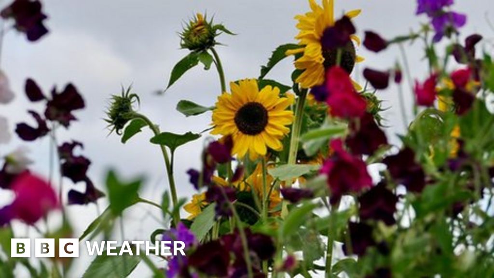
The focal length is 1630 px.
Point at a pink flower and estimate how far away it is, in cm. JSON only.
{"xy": [345, 172], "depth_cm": 141.3}
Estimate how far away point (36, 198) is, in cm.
137.8
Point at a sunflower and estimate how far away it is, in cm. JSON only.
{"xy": [252, 118], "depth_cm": 255.7}
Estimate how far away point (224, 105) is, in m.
2.528
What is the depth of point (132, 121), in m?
2.511
